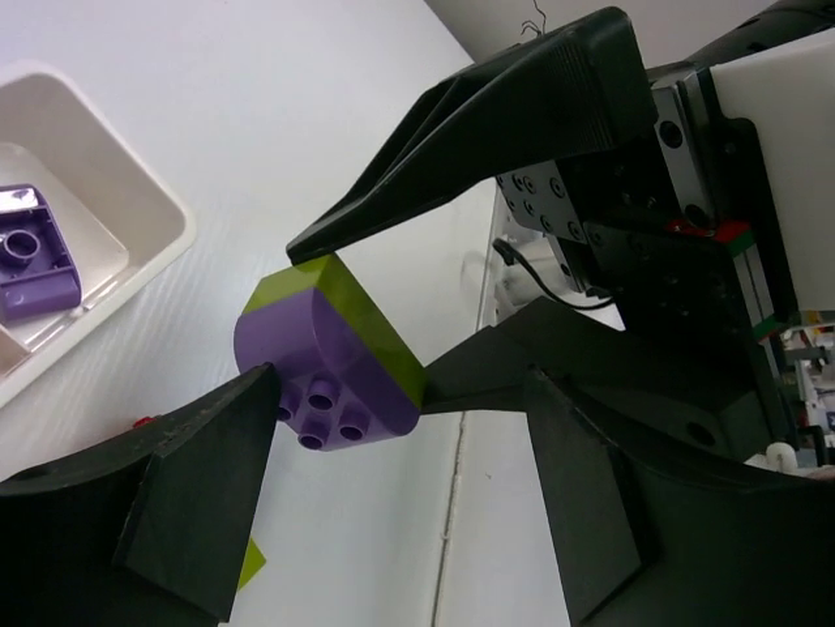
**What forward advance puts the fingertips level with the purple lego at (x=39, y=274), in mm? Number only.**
80

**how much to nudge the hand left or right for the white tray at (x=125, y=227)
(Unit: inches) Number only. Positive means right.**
-5.9

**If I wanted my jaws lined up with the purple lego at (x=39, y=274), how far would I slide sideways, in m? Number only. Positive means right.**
-0.165

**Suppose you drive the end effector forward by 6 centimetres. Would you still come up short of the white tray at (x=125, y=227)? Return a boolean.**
true

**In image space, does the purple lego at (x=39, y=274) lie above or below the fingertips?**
above

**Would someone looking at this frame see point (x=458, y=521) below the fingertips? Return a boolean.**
true

